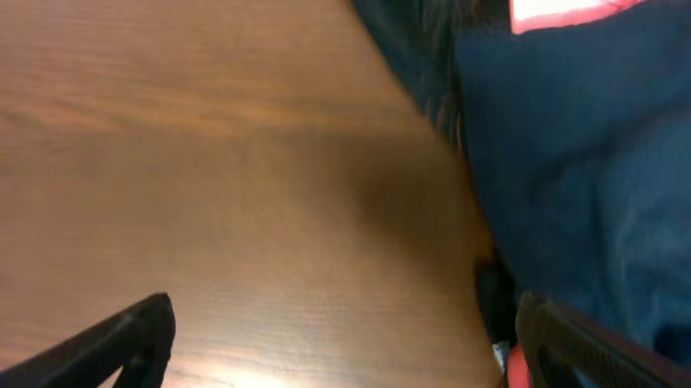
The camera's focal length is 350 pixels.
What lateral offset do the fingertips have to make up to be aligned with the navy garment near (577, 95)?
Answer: Right 6.6 in.
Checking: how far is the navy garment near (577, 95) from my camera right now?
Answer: 9.8 in.
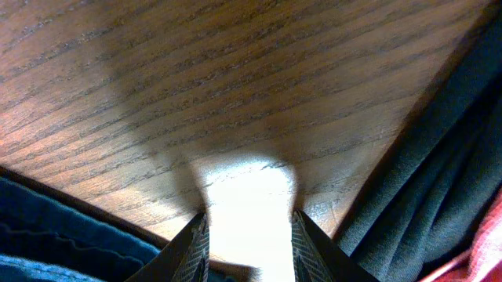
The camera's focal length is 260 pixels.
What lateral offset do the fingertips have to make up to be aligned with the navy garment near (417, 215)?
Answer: Right 2.1 in.
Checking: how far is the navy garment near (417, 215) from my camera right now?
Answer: 3.2 in.
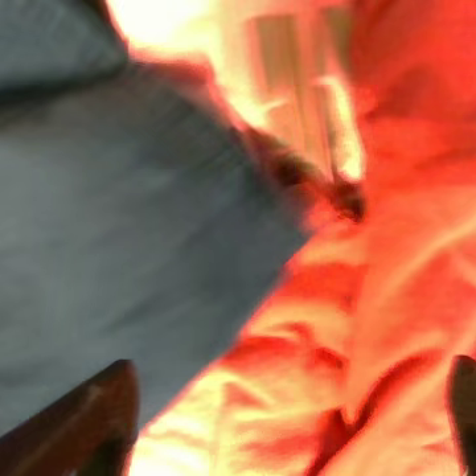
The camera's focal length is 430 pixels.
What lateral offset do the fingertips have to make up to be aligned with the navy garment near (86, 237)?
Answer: Left 3.8 in.
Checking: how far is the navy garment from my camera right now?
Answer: 7.9 in.
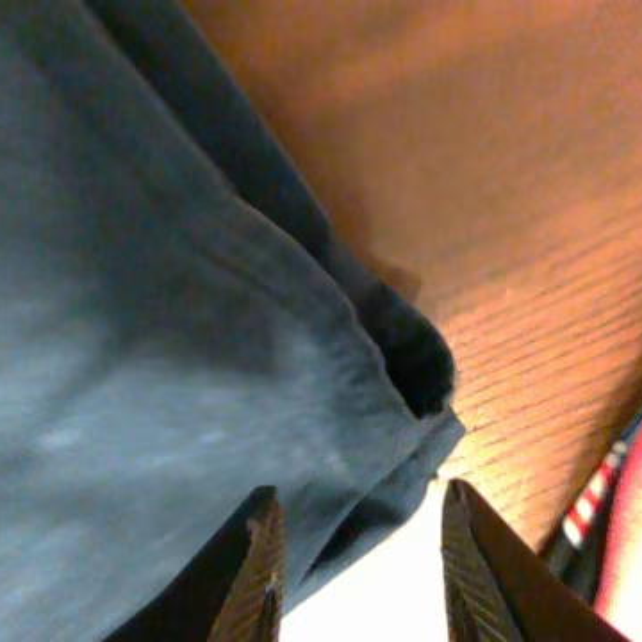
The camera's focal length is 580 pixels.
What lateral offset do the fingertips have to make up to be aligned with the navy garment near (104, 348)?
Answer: Left 2.1 in.
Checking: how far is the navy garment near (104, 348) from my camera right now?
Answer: 4.8 in.
